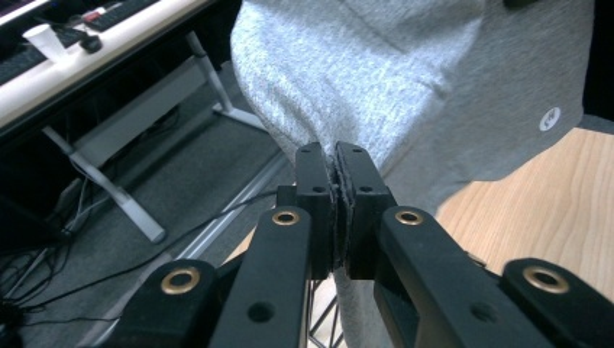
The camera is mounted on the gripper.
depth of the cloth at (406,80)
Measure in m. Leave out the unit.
0.15
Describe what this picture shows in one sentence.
A black two-jawed gripper holds up a grey cloth beside a light wooden surface, with a desk and cables on a grey floor in the background.
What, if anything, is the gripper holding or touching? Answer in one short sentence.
The gripper is pinching a piece of grey fabric.
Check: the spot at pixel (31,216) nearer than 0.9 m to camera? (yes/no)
no
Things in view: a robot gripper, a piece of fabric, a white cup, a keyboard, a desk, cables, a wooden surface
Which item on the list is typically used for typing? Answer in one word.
Keyboard
